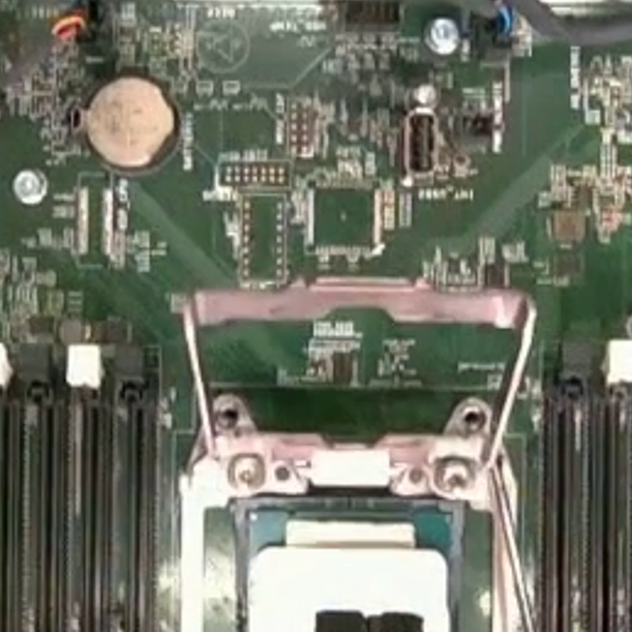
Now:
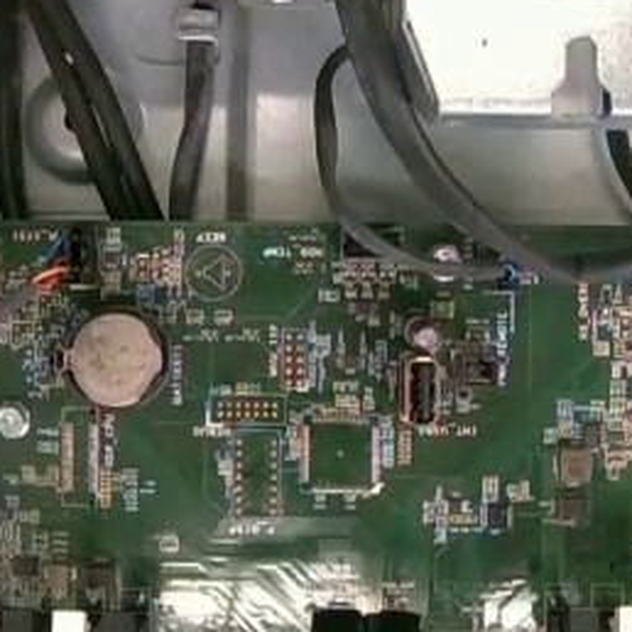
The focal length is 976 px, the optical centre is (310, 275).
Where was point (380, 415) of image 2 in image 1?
[382, 179]
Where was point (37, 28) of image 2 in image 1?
out of view
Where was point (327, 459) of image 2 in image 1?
[330, 221]
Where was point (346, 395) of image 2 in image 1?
[349, 160]
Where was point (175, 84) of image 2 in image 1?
out of view
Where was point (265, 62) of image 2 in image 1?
out of view
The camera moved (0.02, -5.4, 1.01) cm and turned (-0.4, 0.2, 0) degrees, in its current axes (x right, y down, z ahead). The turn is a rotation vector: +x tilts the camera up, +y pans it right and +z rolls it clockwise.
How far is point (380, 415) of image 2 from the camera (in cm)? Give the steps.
Same point in image 1: (382, 179)
Lens distortion: small
Without the rotation = (382, 179) rotated by (0.4, -0.2, 0) degrees = (379, 172)
Disparity in y = 172 - 415 = -243 px
Pixels from centre = 172 - 275 = -103 px
Depth = (focal length · move down - pixels from centre · move ahead) / disparity = (976 · (-5.4) - (-103) · 1.01) / (-243) = (-5270.4 - (-104.03)) / (-243) = -5166.37 / (-243) = 21.3 cm
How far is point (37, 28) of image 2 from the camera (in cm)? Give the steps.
Same point in image 1: out of view, so can't triangulate
Depth by eye ≈ 22.1 cm
